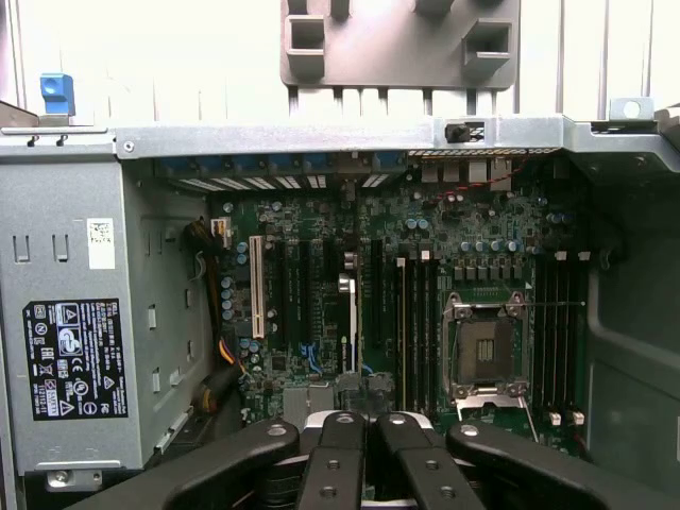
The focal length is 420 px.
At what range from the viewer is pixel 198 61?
364 mm

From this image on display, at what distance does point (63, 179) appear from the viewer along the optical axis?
8.17 inches

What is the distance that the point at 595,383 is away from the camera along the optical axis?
36.3 cm

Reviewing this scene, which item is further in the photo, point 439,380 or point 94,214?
point 439,380

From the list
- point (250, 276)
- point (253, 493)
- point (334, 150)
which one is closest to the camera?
point (253, 493)

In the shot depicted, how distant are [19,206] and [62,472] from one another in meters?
0.142

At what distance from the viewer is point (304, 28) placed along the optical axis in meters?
0.328

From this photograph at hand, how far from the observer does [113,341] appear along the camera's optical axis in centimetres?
21.6

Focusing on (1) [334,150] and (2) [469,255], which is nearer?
(1) [334,150]

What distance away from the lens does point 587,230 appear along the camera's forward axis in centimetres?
36.2

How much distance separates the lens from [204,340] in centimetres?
34.1

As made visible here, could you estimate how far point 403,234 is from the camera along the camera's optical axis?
0.360 m

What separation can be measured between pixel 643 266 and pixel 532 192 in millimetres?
101

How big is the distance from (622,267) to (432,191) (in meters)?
0.161

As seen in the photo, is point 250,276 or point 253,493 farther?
point 250,276

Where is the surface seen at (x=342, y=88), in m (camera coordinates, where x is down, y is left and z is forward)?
(-0.152, -0.003, 0.369)

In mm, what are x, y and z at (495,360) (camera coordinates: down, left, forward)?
(89, -138, 368)

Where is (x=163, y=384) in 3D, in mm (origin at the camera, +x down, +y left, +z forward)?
(76, 108, 256)

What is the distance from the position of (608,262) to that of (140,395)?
35.5 centimetres

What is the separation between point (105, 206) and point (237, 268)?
0.152 metres

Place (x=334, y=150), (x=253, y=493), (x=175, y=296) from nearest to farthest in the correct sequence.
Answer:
(x=253, y=493)
(x=334, y=150)
(x=175, y=296)

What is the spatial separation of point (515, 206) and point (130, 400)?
0.322 metres

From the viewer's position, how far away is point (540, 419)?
371mm
